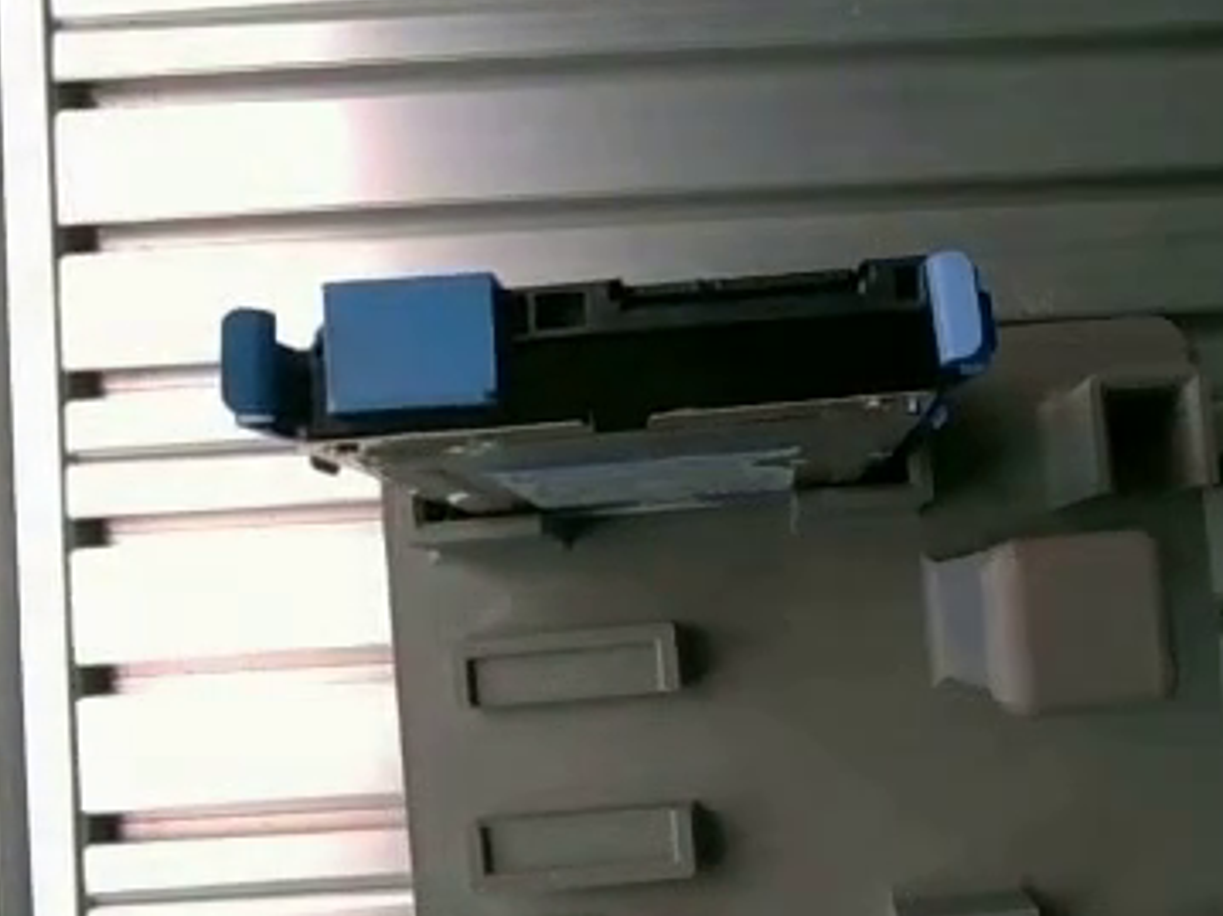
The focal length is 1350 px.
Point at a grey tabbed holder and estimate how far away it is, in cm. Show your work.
Pixel: (870, 757)
Opposite edges: (406, 772), (1221, 707)
Size in pixels = √((1221 − 406)² + (772 − 707)²) = 818 px
True size ≈ 21.7 cm
Depth = focal length × true size / size in pixels = 1350 × 21.7 / 818 = 35.8 cm
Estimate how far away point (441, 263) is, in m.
0.365
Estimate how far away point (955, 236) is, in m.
0.368
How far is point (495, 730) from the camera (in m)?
0.353
